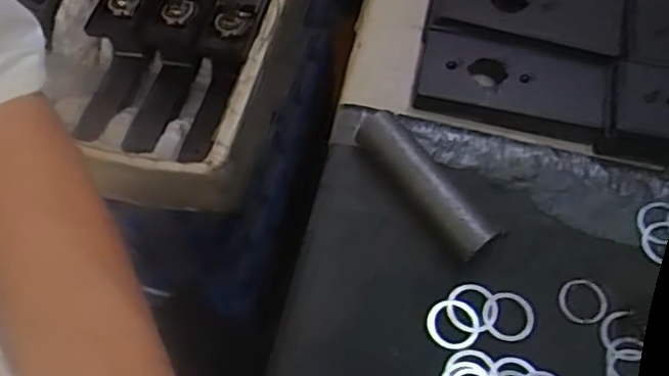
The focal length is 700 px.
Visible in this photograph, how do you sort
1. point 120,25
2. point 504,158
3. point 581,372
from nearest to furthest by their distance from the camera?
point 581,372, point 504,158, point 120,25

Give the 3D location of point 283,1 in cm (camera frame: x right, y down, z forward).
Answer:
(-4.5, -16.7, 62.2)

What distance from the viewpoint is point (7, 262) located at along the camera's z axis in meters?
0.285

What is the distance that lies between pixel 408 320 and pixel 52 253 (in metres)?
0.173

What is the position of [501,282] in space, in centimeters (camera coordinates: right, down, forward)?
(8.7, 4.9, 36.2)

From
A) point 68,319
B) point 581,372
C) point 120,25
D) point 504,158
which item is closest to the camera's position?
point 68,319

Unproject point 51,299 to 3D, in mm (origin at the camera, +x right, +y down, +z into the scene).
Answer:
(-115, 46, 284)

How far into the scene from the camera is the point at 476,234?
34.9 cm

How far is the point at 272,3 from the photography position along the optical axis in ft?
2.043

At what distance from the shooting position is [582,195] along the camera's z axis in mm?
388

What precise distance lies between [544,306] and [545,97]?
119mm

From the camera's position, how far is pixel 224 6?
0.604m

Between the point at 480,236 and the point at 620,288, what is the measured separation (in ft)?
0.271

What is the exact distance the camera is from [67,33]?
25.60 inches

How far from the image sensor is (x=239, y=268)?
85.3 centimetres

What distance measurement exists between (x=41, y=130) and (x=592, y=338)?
294 millimetres

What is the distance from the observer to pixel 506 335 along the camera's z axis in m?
0.352

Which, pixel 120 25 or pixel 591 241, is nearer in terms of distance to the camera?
pixel 591 241

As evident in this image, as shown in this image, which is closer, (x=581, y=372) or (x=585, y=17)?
(x=581, y=372)

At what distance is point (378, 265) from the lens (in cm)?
36.8

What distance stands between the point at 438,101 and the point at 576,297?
0.132m

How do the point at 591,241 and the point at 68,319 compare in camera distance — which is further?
the point at 591,241

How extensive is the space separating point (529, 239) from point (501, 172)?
0.140 feet
